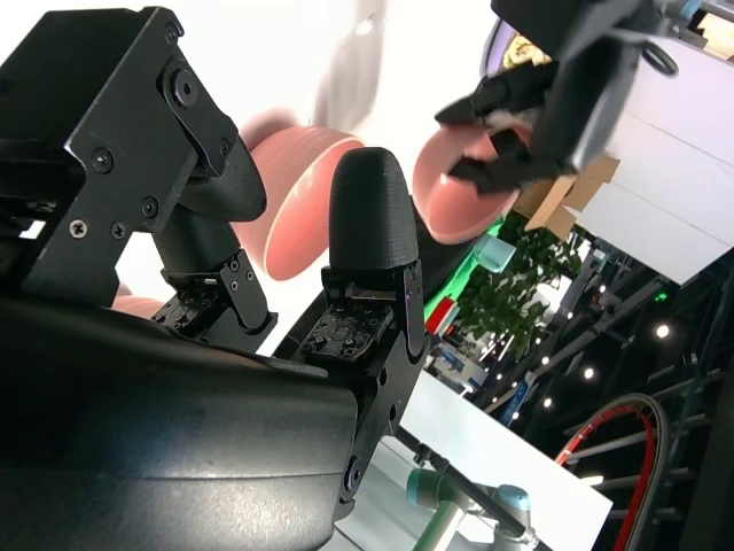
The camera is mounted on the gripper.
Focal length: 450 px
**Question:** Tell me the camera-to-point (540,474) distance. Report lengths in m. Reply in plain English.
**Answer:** About 2.47 m from the camera.

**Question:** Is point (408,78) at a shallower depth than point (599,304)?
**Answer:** yep

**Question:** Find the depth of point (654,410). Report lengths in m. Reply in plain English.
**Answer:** Roughly 4.25 m from the viewpoint.

